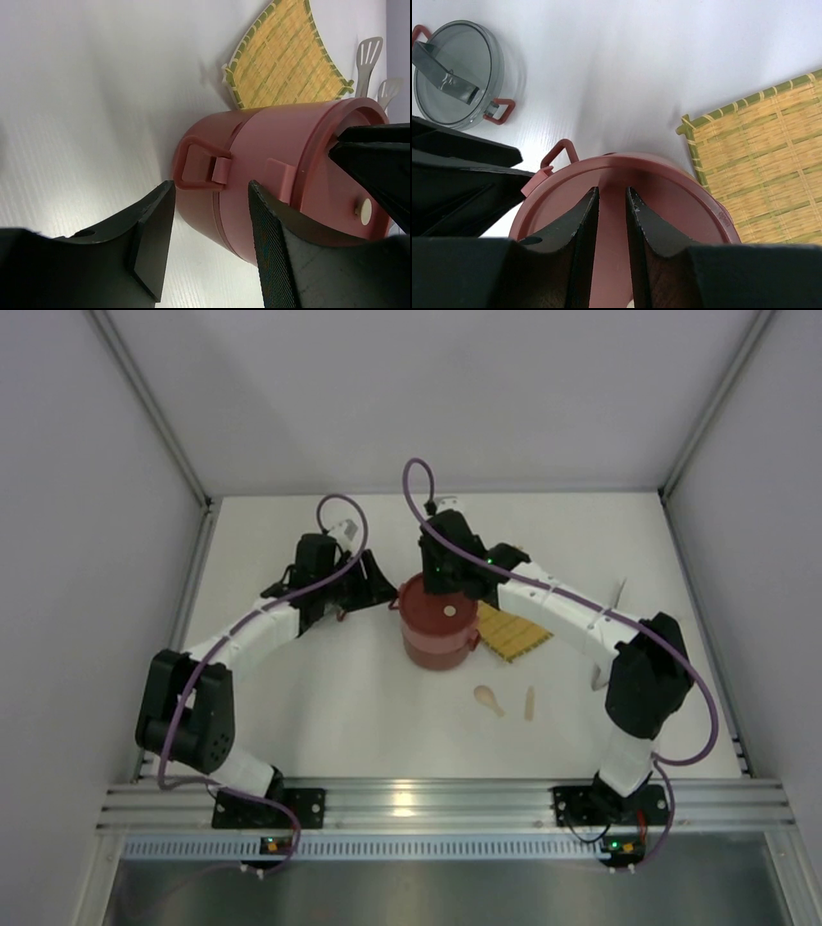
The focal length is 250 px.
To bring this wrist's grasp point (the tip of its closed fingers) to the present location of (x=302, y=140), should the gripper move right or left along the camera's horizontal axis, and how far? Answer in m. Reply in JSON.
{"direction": "right", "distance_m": 0.053}

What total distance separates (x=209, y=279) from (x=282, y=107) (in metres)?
0.235

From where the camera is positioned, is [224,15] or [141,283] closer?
[141,283]

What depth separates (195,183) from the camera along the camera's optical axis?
176 mm

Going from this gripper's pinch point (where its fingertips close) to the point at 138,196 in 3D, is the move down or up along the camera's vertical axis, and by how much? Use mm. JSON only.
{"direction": "down", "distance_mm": 23}

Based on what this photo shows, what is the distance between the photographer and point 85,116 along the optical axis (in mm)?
218

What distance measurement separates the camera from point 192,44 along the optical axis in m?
0.275

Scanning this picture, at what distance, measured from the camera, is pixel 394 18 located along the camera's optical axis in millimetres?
585

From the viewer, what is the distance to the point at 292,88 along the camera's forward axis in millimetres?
379

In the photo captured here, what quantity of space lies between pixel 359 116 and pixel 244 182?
95 millimetres

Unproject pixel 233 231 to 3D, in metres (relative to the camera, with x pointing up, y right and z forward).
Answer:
(-0.055, 0.018, 0.180)

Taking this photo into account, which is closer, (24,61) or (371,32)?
(24,61)

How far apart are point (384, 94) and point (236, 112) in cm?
51.1

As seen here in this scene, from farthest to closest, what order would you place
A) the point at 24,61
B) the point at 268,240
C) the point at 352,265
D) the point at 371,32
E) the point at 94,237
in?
1. the point at 371,32
2. the point at 24,61
3. the point at 268,240
4. the point at 94,237
5. the point at 352,265

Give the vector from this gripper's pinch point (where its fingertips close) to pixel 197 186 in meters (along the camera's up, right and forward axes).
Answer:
(-0.003, -0.008, 0.025)

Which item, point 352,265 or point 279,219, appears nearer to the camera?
point 352,265

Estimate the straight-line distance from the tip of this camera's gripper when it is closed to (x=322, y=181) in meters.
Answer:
0.069

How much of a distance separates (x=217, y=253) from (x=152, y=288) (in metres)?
0.237

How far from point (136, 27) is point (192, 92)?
0.084 meters

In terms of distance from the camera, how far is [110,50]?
226 mm

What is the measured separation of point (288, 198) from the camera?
0.446 feet

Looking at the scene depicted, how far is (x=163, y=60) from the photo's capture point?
0.841 feet

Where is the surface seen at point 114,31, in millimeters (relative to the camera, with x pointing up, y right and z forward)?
(112, -86, 227)

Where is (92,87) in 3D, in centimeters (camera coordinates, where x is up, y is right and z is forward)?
(5.9, -10.2, 22.0)

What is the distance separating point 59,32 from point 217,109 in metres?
0.173

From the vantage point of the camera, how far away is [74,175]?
21.7 centimetres

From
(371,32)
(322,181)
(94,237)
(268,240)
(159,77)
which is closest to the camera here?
(94,237)
